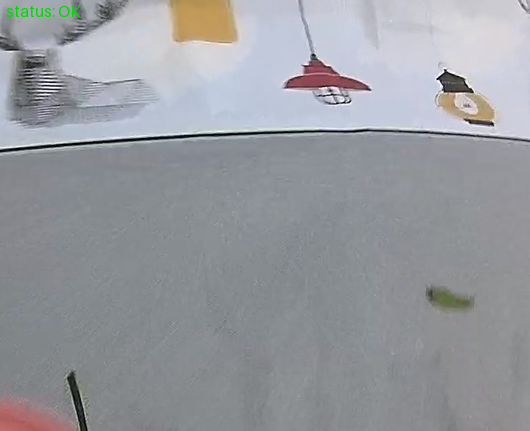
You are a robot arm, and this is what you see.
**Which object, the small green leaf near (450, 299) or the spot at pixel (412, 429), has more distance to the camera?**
small green leaf near (450, 299)

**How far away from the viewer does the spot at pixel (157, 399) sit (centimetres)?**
31.8

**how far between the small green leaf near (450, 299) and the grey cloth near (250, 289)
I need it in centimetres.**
13.8

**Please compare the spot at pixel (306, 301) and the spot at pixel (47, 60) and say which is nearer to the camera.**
spot at pixel (306, 301)

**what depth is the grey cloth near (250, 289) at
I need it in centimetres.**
38.1

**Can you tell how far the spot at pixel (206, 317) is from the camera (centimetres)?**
36.2

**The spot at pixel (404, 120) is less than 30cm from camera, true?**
No

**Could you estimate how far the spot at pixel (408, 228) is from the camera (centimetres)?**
43.6

